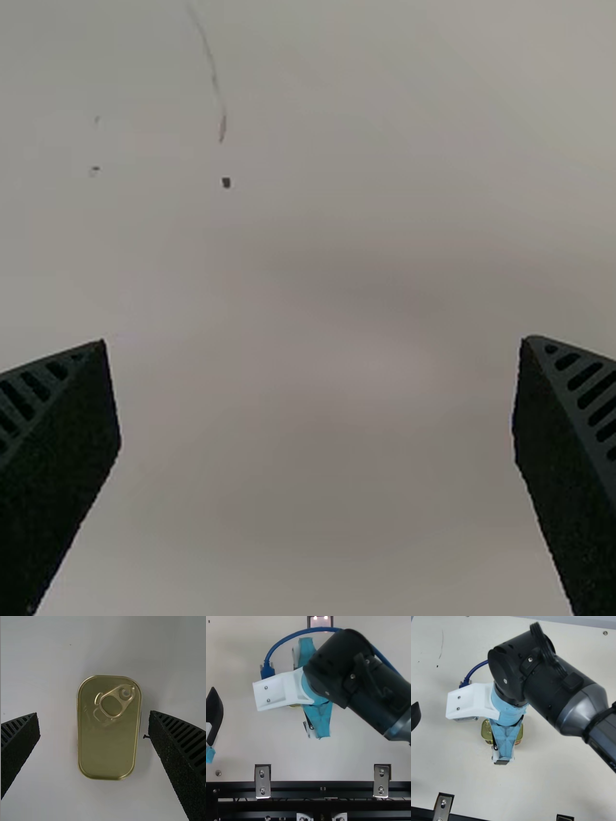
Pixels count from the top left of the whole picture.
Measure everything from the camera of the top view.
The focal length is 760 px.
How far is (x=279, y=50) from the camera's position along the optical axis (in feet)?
1.34

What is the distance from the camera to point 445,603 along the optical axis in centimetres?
25.1

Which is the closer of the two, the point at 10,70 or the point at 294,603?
the point at 294,603

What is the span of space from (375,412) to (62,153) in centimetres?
18.7

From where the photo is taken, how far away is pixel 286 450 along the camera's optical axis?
27.9 cm

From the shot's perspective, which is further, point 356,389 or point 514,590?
point 356,389

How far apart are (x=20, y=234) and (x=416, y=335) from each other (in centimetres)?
17.1

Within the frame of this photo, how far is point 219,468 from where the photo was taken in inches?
10.76

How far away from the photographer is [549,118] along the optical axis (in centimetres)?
40.1

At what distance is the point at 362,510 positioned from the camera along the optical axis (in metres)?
0.27

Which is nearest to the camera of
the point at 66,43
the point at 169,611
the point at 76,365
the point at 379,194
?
the point at 76,365

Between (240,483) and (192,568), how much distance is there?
0.03 meters

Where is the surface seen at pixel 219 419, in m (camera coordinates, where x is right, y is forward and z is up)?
(-0.033, 0.284, -0.042)

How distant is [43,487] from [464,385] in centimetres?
21.7

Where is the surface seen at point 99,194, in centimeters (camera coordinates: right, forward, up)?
(-9.1, 34.2, 5.0)

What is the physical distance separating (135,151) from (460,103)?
169 millimetres

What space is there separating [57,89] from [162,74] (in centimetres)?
5.1

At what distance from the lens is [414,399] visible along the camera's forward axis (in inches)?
11.66

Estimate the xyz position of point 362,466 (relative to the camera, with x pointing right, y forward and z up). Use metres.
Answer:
(0.020, 0.278, -0.059)

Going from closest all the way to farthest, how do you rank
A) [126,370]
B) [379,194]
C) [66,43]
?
[126,370], [379,194], [66,43]

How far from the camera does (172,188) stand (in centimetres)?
34.8

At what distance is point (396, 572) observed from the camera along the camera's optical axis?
0.26 m

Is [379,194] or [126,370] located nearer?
[126,370]
